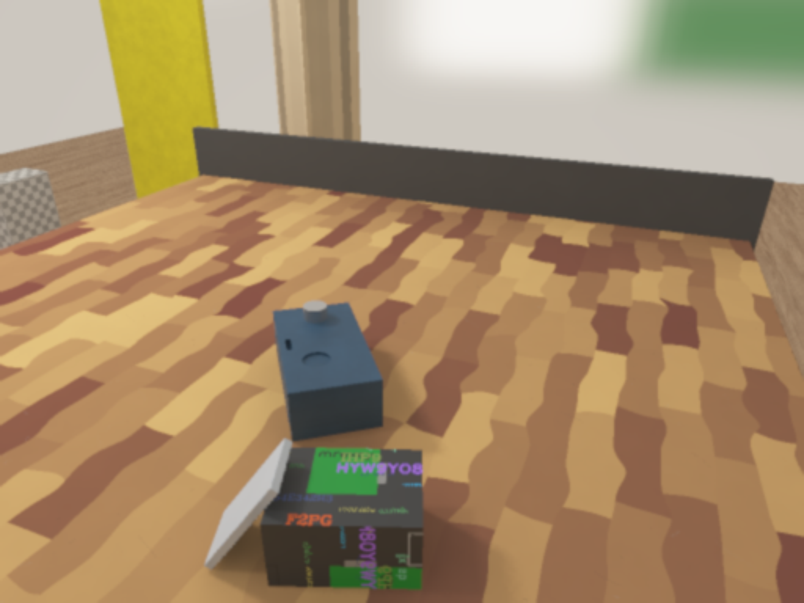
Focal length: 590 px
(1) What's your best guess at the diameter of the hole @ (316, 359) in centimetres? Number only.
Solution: 3
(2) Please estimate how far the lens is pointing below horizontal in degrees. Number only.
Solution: 26
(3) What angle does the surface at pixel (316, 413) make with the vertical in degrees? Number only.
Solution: 0
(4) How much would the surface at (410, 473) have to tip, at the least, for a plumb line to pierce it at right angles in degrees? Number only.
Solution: 0
